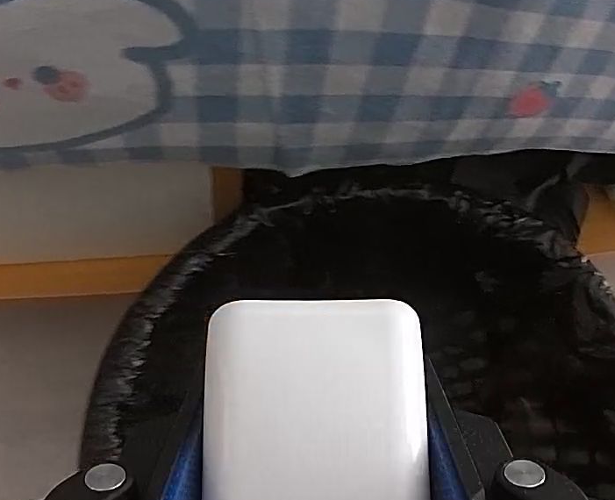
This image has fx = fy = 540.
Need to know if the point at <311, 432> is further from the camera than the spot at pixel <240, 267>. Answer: no
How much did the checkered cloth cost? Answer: The photo doesn't show the cloth's price, so I can't tell.
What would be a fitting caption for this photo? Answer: A smooth white object in front of a black-lined bin beneath a checkered cloth.
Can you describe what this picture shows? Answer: A glossy white, rounded rectangular object is seen between dark gripper parts over a round bin lined with black plastic, with a blue-and-white checkered cloth bearing a cartoon character hanging above.
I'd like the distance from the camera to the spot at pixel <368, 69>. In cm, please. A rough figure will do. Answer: ~18 centimetres
